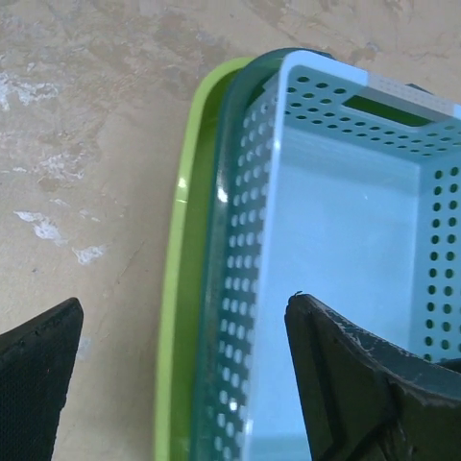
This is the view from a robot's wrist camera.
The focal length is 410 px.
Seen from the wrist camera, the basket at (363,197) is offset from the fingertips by 6 in to the right.
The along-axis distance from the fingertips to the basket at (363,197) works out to 8 in.
